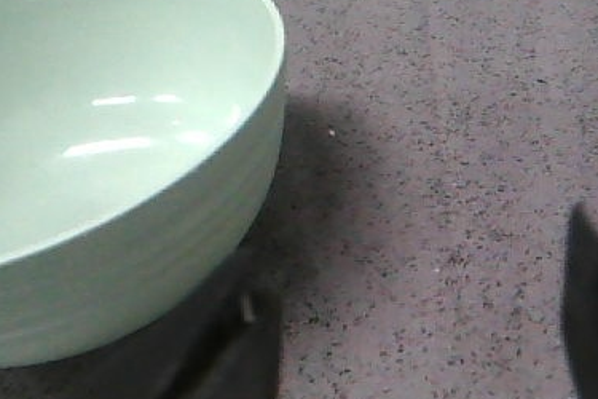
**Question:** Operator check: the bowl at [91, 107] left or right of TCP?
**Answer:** Left, that's it.

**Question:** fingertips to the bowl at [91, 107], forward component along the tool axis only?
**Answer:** 0.263 meters.

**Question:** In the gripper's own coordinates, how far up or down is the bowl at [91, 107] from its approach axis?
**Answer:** Move the gripper 0.076 meters down.

